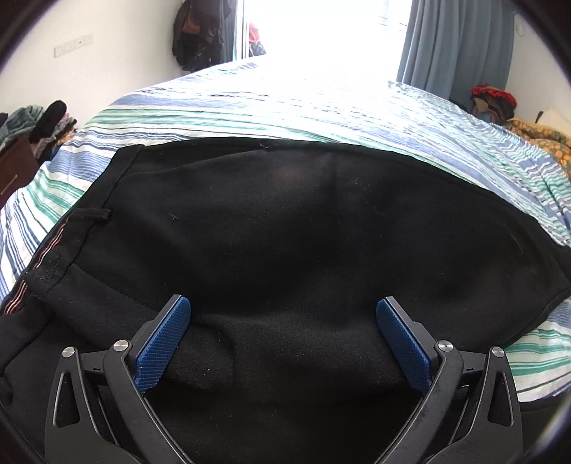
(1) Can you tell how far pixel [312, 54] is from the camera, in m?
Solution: Around 1.868 m
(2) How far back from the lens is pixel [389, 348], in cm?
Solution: Around 8.6 cm
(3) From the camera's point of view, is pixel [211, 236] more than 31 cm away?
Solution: No
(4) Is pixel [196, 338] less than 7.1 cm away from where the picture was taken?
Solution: No
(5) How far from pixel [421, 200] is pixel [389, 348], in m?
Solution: Around 0.131 m
